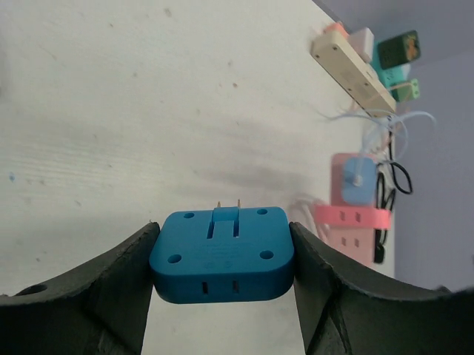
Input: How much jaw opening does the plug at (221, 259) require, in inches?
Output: 2.4 in
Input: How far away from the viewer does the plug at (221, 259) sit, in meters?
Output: 0.116 m
